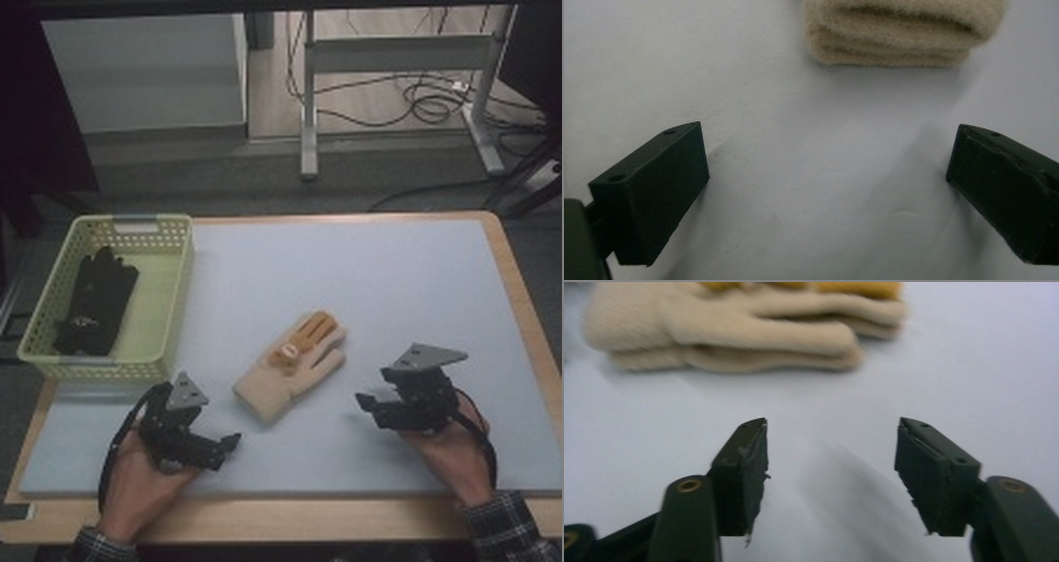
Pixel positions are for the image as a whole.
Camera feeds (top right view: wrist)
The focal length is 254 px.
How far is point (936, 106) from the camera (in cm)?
11.3
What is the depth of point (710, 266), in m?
0.08
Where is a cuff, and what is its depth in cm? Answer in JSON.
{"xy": [899, 32], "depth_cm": 9.7}
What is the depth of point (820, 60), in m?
0.11
